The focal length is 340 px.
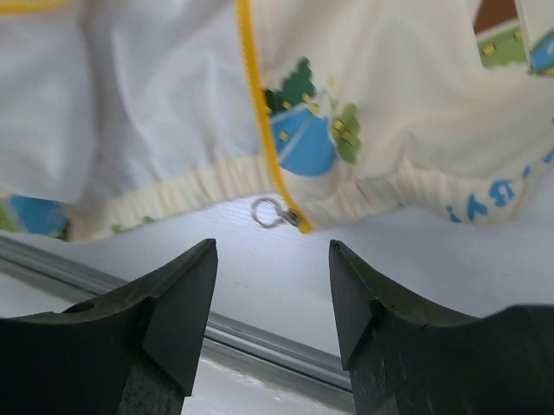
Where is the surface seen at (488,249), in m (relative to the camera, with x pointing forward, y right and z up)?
(0.195, 0.118, -0.026)

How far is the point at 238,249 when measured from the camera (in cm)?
24.7

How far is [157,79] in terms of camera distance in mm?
213

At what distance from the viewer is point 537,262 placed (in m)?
0.189

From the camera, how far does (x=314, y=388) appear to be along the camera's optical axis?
0.861ft

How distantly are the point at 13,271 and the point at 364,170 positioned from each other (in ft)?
1.173

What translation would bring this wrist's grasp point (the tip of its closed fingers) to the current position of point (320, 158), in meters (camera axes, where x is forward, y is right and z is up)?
(0.040, 0.026, 0.045)

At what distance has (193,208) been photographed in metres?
0.247

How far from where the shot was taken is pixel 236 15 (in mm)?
179

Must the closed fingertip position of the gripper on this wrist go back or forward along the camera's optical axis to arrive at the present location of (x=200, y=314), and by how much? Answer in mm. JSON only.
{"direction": "back", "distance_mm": 28}

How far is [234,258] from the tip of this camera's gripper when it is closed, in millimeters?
109

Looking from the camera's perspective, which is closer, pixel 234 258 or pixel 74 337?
pixel 74 337

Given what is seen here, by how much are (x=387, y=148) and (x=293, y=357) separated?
6.97 inches

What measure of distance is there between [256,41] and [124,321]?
0.161 m

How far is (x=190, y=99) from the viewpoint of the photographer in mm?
214

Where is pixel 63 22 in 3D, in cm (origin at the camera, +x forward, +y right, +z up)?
(19.6, -12.9, 10.7)

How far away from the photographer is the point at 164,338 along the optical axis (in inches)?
3.42

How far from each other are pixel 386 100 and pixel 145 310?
0.143 meters

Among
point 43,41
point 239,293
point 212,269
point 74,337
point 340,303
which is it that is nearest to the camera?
point 74,337

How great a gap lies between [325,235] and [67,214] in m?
0.204

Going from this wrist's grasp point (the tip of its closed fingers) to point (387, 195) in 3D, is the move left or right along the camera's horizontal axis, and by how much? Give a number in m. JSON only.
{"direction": "right", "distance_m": 0.063}

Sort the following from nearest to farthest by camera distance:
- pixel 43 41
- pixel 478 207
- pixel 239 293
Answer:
pixel 478 207 → pixel 43 41 → pixel 239 293

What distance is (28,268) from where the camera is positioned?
33.0 cm

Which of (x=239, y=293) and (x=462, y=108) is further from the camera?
(x=239, y=293)

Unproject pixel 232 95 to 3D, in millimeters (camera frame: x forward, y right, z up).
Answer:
(205, -32, 66)

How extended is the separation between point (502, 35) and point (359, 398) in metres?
0.155

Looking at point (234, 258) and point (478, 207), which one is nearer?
point (478, 207)
